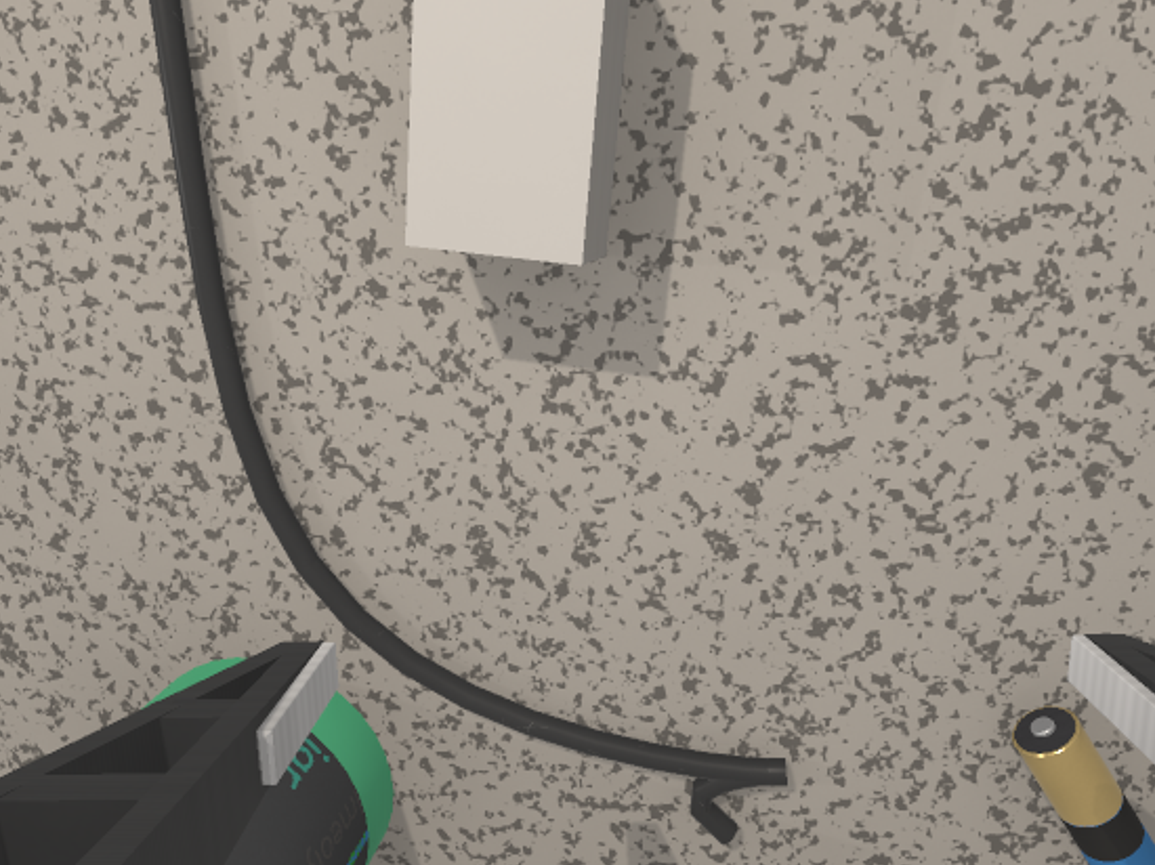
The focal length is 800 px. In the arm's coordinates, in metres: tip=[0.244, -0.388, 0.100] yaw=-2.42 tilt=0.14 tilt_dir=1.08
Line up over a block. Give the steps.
Block: at (517, 72)
Where the gripper would land: (713, 461)
Offset right in the image: about -0.035 m
Offset up in the image: about 0.076 m
Image right, in the arm's axes = (cos(yaw), sin(yaw)) = (cos(-2.42), sin(-2.42)) = (-0.751, -0.661)
Image up, in the arm's axes = (-sin(yaw), cos(yaw)) = (0.661, -0.751)
Move = offset right * image right + offset up * image up = -0.035 * (-0.751, -0.661) + 0.076 * (0.661, -0.751) = (0.077, -0.034) m
Target = tip + move = (0.244, -0.388) + (0.077, -0.034) = (0.321, -0.422) m
Distance to move = sqrt(0.077^2 + (-0.034)^2) = 0.084 m
Lined up to begin with (within 0.02 m)? 0.084 >= 0.02, so no
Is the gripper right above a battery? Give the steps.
Battery: at (1093, 807)
Where the gripper would land: (713, 461)
Offset right in the image: about 0.080 m
Offset up in the image: about -0.068 m
Image right, in the arm's axes = (cos(yaw), sin(yaw)) = (cos(-2.42), sin(-2.42)) = (-0.751, -0.661)
Image up, in the arm's axes = (-sin(yaw), cos(yaw)) = (0.661, -0.751)
Move = offset right * image right + offset up * image up = 0.080 * (-0.751, -0.661) + (-0.068) * (0.661, -0.751) = (-0.105, -0.002) m
Target = tip + move = (0.244, -0.388) + (-0.105, -0.002) = (0.139, -0.390) m
Distance to move = sqrt((-0.105)^2 + (-0.002)^2) = 0.105 m
Lined up (within 0.02 m)? 0.105 >= 0.02, so no
